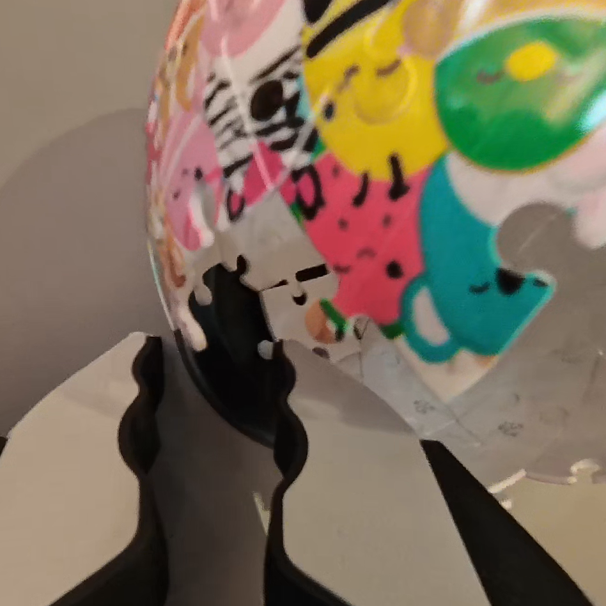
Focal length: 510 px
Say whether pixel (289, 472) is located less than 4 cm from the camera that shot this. no
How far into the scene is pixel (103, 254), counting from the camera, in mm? 144 mm
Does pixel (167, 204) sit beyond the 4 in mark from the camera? no
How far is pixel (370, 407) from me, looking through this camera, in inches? 4.0 in
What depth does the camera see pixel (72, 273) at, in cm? 13.8 cm
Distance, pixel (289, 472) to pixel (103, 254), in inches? 3.4 in
